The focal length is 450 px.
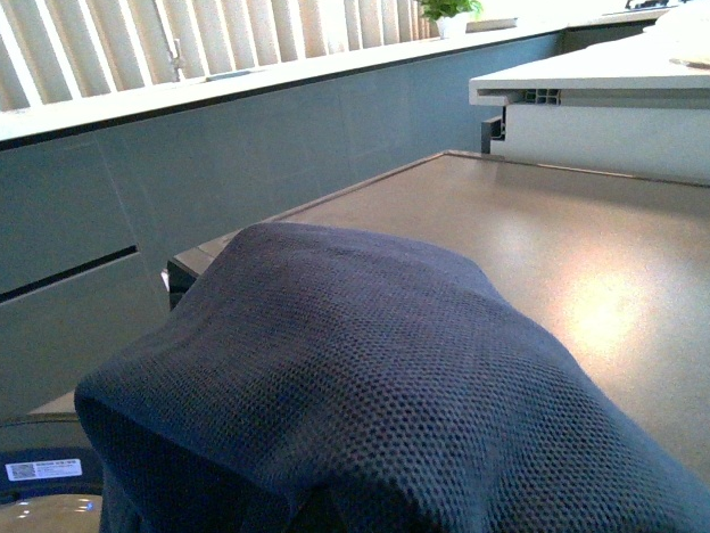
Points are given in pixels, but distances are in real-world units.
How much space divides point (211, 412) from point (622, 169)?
75.9 cm

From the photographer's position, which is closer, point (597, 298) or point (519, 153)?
point (597, 298)

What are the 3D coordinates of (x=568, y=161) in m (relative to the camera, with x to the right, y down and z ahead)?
(0.347, -0.171, 0.737)

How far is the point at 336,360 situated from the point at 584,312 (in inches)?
14.31

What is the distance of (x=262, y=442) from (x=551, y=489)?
4.6 cm

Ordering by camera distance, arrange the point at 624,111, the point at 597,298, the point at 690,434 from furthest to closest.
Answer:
the point at 624,111 → the point at 597,298 → the point at 690,434

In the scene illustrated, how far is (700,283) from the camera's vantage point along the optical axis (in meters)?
0.396

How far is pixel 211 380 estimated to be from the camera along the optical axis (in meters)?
0.082

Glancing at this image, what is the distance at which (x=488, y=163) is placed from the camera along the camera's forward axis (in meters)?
0.784

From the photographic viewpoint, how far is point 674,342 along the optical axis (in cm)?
33.3

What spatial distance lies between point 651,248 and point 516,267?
141 millimetres

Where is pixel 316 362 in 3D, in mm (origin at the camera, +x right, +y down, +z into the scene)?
(-6, 16, 73)

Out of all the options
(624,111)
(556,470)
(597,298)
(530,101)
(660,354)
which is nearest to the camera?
(556,470)

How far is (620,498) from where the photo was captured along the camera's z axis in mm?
69

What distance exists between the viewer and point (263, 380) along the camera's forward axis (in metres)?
0.076

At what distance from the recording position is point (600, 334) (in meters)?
0.350

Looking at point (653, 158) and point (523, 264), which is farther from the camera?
point (653, 158)

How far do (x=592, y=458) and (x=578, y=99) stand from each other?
29.34 inches

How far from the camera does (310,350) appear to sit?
0.076 meters

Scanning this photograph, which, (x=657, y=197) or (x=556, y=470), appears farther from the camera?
(x=657, y=197)

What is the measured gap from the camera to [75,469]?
53.4 centimetres

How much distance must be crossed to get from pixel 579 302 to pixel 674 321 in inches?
2.73

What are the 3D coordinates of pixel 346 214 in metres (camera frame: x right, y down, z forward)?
(-0.012, -0.074, 0.651)
